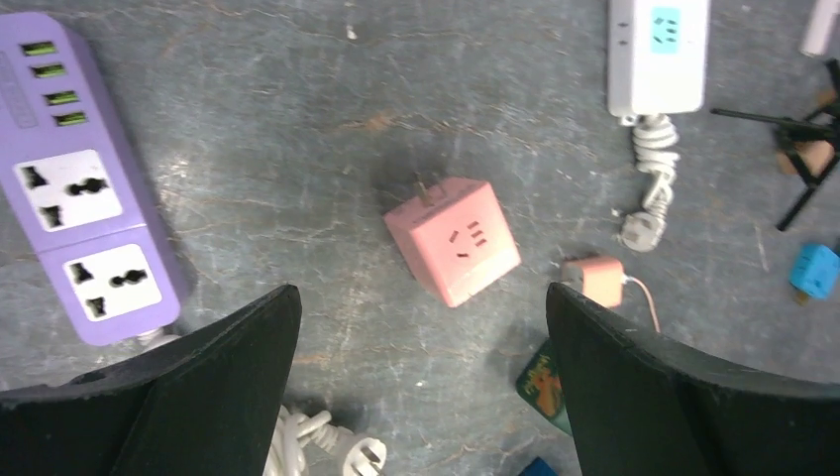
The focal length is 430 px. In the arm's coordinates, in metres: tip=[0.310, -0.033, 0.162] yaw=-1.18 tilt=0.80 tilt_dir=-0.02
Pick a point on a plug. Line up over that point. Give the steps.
Plug: at (447, 225)
Going straight down, the gripper lands at: (336, 231)
Offset right in the picture: about 0.055 m
Offset up in the picture: about 0.009 m
Picture right, in the arm's axes = (cos(yaw), sin(yaw)) = (cos(-1.18), sin(-1.18)) = (0.381, -0.925)
Picture up, in the arm's axes = (-sin(yaw), cos(yaw)) = (0.925, 0.381)
Move = offset right * picture right + offset up * picture up = 0.055 * (0.381, -0.925) + 0.009 * (0.925, 0.381) = (0.029, -0.047) m
New position = tip + move = (0.310, -0.033) + (0.029, -0.047) = (0.339, -0.080) m
Distance to move = sqrt(0.029^2 + (-0.047)^2) = 0.055 m
Already lined up (within 0.02 m)? 0.055 >= 0.02, so no
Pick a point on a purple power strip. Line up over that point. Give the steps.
Purple power strip: at (71, 178)
Going straight down, the gripper lands at: (336, 231)
Offset right in the picture: about -0.132 m
Offset up in the picture: about 0.039 m
Picture right, in the arm's axes = (cos(yaw), sin(yaw)) = (cos(-1.18), sin(-1.18)) = (0.381, -0.925)
Picture up, in the arm's axes = (-sin(yaw), cos(yaw)) = (0.925, 0.381)
Move = offset right * picture right + offset up * picture up = -0.132 * (0.381, -0.925) + 0.039 * (0.925, 0.381) = (-0.014, 0.137) m
New position = tip + move = (0.310, -0.033) + (-0.014, 0.137) = (0.296, 0.104) m
Distance to move = sqrt((-0.014)^2 + 0.137^2) = 0.138 m
Already lined up (within 0.02 m)? 0.138 >= 0.02, so no
